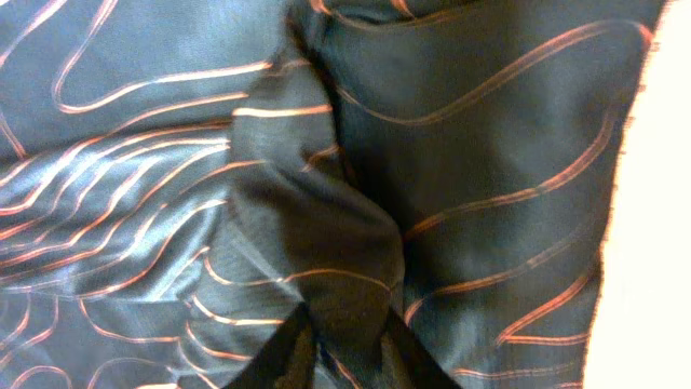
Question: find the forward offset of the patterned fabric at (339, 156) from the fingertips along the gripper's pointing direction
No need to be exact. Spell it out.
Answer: two centimetres

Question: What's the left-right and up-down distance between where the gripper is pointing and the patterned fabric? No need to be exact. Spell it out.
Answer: zero centimetres left and four centimetres up

